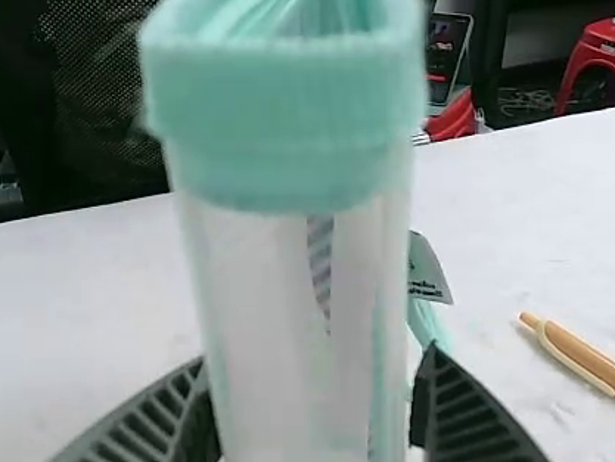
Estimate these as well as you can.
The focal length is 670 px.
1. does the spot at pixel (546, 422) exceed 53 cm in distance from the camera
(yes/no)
No
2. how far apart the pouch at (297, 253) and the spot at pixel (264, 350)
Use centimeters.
2 cm
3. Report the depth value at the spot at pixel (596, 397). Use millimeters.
290 mm
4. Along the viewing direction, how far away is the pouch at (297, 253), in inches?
3 in
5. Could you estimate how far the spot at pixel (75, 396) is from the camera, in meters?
0.28 m
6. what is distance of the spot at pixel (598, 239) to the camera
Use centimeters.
37 cm
